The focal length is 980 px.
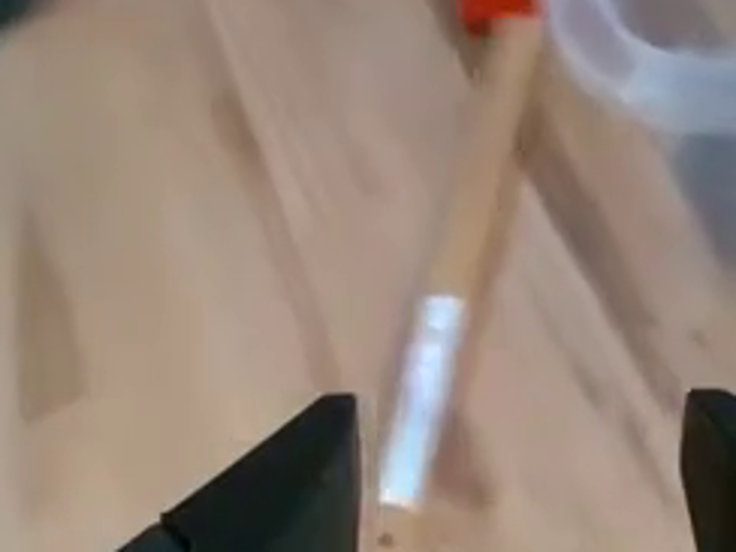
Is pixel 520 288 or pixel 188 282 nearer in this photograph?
pixel 520 288

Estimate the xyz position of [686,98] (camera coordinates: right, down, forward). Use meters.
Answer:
(0.059, -0.033, 0.174)

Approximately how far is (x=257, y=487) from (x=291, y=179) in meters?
0.317

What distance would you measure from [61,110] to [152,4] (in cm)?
6.7

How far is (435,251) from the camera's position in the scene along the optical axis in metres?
0.351

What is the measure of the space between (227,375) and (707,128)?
0.225 meters

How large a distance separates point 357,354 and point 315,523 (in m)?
0.265

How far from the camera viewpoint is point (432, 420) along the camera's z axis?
1.052 feet

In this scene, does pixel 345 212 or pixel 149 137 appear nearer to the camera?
pixel 345 212

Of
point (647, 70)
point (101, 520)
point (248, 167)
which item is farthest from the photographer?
point (248, 167)

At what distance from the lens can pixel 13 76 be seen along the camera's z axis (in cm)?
48.3

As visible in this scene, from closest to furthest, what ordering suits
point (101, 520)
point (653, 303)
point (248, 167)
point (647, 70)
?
point (647, 70) → point (653, 303) → point (101, 520) → point (248, 167)

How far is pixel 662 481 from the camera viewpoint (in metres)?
0.288

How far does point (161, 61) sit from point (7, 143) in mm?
82

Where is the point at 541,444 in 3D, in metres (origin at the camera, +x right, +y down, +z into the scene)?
(0.056, 0.054, 0.307)

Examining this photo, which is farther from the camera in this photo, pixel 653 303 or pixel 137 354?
pixel 137 354

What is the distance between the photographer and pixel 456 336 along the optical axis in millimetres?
333

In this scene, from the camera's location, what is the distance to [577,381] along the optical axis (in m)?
0.312

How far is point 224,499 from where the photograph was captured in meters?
0.079

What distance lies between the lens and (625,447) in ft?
0.975

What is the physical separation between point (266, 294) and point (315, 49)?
0.116 m

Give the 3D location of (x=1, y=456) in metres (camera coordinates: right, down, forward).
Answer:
(-0.139, 0.069, 0.382)

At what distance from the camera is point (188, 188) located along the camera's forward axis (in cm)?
40.9
